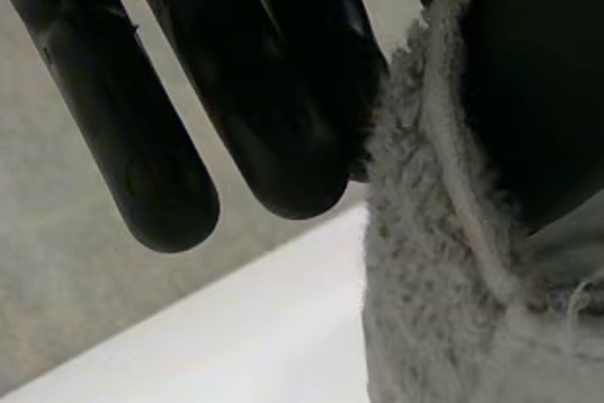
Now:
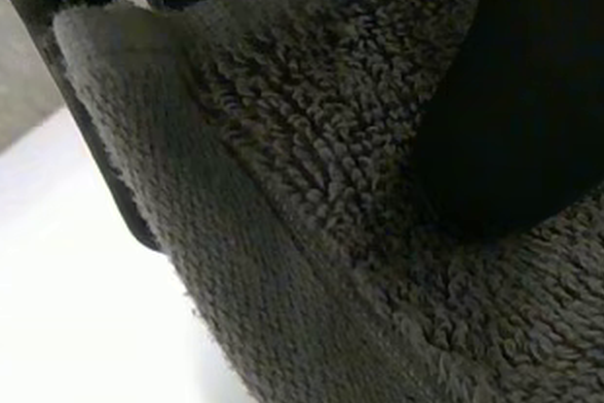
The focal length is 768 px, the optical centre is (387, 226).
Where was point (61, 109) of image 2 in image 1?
[195, 292]
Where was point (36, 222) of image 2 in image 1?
[164, 398]
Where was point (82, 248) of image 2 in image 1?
out of view
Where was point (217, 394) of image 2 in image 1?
out of view
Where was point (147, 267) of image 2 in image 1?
out of view
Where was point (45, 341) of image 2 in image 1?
out of view
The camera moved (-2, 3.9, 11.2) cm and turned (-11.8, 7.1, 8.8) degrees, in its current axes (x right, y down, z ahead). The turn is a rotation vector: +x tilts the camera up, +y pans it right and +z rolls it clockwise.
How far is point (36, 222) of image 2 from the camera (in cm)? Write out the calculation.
In image 1: (164, 398)
Lens distortion: small
Corrected for the turn = (164, 398) rotated by (11.8, -7.1, -8.8) degrees = (83, 281)
Shift in y = 281 - 222 = 59 px
Pixels from centre = 281 - 226 = 55 px
Depth = (focal length * move down - pixels from centre * move ahead) / shift = (768 * 3.9 - 55 * 11.2) / 59 = (2995.2 - 616) / 59 = 2379.2 / 59 = 40.3 cm
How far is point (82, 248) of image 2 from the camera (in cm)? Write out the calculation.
In image 1: out of view, so can't triangulate
Depth ~ 34.0 cm
